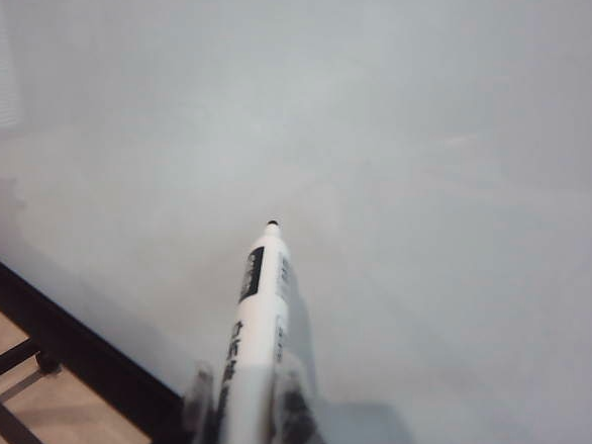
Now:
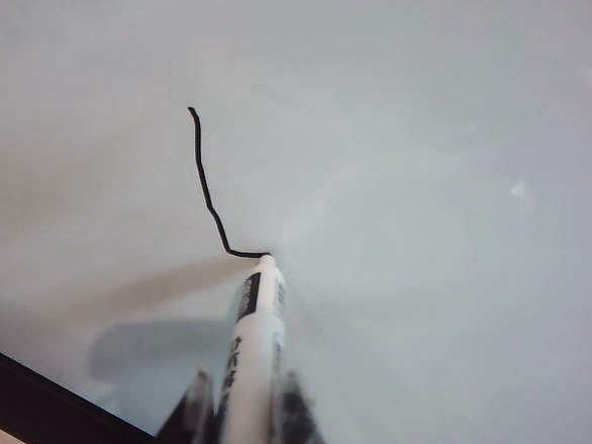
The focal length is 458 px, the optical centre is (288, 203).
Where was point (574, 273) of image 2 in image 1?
out of view
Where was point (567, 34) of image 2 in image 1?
out of view
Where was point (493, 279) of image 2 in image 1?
out of view
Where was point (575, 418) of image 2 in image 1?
out of view
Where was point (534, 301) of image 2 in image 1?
out of view
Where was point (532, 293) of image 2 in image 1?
out of view
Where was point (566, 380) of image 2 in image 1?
out of view
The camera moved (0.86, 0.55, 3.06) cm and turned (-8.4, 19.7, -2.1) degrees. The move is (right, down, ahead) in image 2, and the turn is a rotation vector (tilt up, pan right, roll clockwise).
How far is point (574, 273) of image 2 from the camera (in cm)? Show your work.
Same point in image 1: out of view, so can't triangulate
Depth by eye ≈ 15.4 cm
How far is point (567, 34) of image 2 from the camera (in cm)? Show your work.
Same point in image 1: out of view, so can't triangulate
Depth by eye ≈ 12.3 cm
